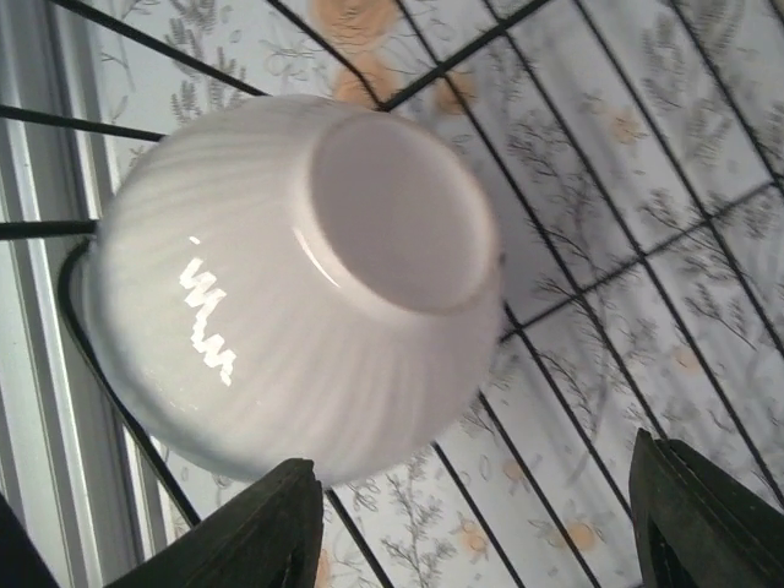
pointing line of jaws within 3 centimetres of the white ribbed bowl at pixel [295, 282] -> no
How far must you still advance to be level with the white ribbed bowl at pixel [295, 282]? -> 2.8 centimetres
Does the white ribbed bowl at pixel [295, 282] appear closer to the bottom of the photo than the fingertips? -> no
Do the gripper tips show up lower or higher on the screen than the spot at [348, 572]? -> higher
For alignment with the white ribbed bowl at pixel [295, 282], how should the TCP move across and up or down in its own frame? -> 3.7 centimetres left; 2.7 centimetres up
